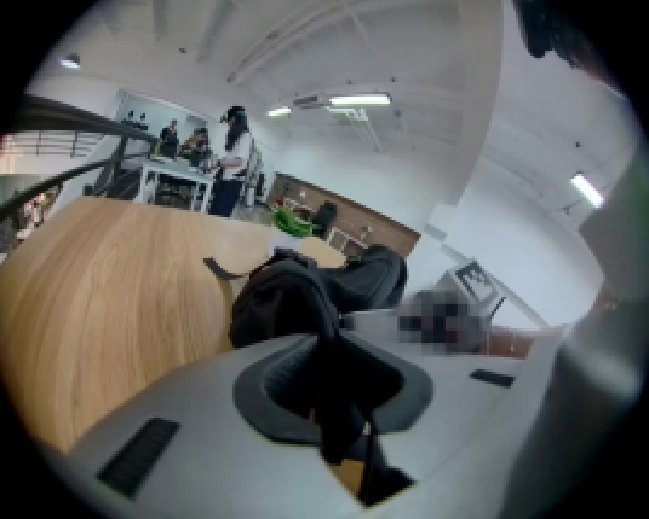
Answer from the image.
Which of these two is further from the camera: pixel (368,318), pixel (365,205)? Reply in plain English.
Pixel (365,205) is deeper.
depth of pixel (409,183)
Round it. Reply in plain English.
Roughly 2.7m.
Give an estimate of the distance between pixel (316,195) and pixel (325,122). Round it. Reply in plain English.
Just about 2.0m.
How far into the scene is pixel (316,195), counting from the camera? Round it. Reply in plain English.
Around 4.0m.
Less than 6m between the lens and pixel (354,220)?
Yes.
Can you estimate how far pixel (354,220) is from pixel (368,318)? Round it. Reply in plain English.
approx 3.5m
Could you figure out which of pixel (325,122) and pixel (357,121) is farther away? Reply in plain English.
Pixel (325,122), it's more distant.
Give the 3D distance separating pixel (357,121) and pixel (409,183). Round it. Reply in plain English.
Best guess: 1.6m.
